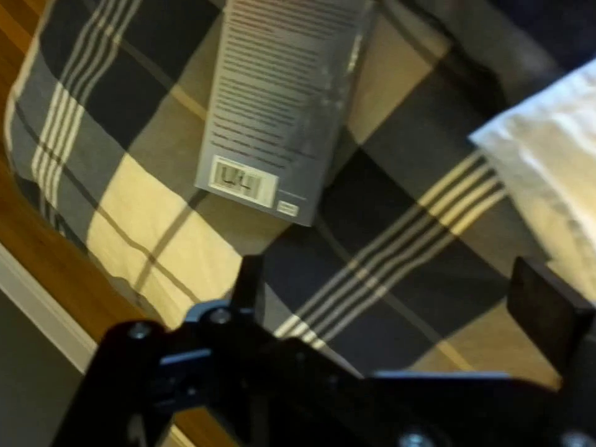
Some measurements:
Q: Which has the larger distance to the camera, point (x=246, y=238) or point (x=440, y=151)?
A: Point (x=246, y=238) is farther.
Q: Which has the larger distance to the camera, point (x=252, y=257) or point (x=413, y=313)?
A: Point (x=413, y=313) is farther.
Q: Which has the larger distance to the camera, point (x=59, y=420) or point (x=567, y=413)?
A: Point (x=59, y=420) is farther.
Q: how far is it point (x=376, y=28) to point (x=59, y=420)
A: It's about 1648 mm.
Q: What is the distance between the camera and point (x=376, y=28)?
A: The camera is 318 mm from point (x=376, y=28).
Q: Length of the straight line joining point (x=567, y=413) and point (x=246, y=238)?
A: ~356 mm
